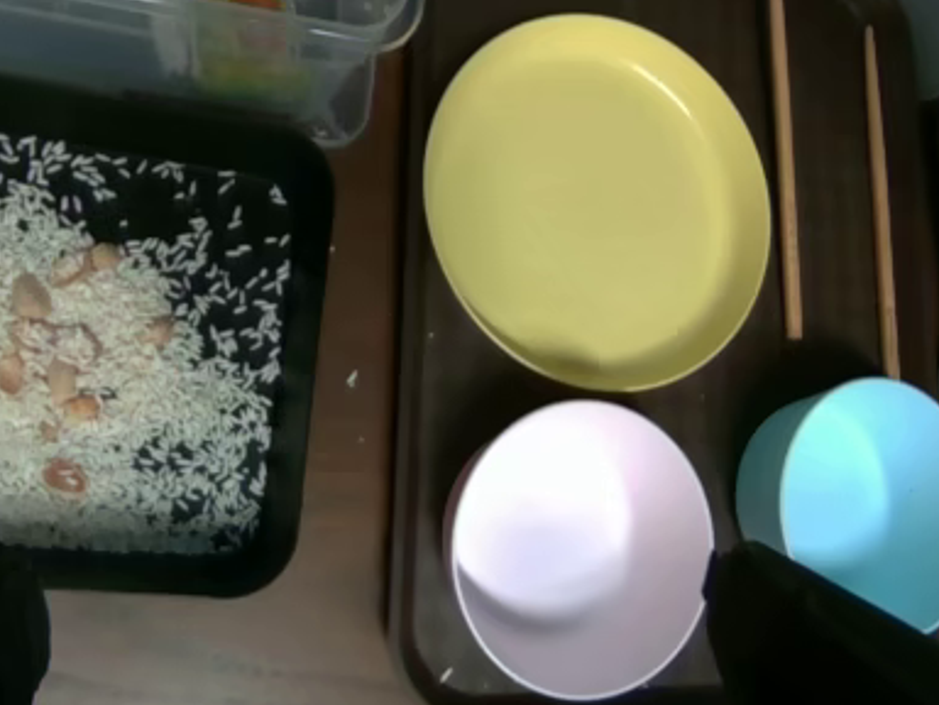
Which of these is tinier in real life, the bowl at pixel column 578, row 515 or the yellow-green plate at pixel column 595, row 179?
Answer:
The bowl.
Relative to the bowl at pixel column 578, row 515, how far left/right, up/down and forward/back is the yellow-green plate at pixel column 595, row 179, using the camera's directions?
Answer:
Right by 1.7 cm, up by 16.1 cm, forward by 3.1 cm.
